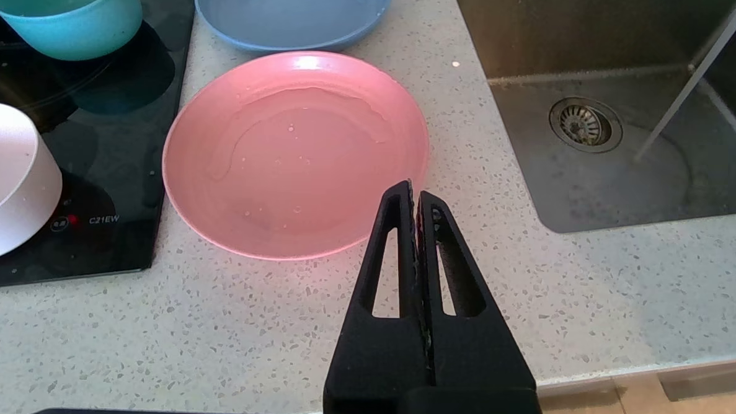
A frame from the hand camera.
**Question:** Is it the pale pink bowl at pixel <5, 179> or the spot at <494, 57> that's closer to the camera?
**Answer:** the pale pink bowl at pixel <5, 179>

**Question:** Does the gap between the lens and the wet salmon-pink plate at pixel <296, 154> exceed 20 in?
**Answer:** no

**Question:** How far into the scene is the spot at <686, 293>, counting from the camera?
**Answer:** about 26.6 cm

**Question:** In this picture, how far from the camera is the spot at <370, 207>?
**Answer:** about 29.5 cm

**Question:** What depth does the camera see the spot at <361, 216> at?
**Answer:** about 29.2 cm

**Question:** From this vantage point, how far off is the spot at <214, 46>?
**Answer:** about 40.7 cm

